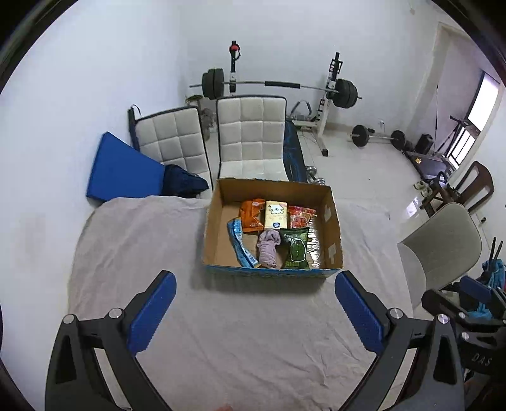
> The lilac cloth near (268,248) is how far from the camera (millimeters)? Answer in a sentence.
The estimated depth of the lilac cloth near (268,248) from the camera is 512 millimeters.
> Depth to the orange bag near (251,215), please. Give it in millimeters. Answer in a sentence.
The orange bag near (251,215) appears at a camera distance of 577 millimeters.
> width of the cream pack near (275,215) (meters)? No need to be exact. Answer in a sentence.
The cream pack near (275,215) measures 0.07 meters across.
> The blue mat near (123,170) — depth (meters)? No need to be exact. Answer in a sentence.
Measured from the camera, the blue mat near (123,170) is 0.71 meters away.
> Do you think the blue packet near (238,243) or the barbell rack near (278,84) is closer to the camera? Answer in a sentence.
Out of the blue packet near (238,243) and the barbell rack near (278,84), closest to the camera is the blue packet.
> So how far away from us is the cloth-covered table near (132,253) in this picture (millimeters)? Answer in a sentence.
From the lens, the cloth-covered table near (132,253) is about 510 millimeters away.
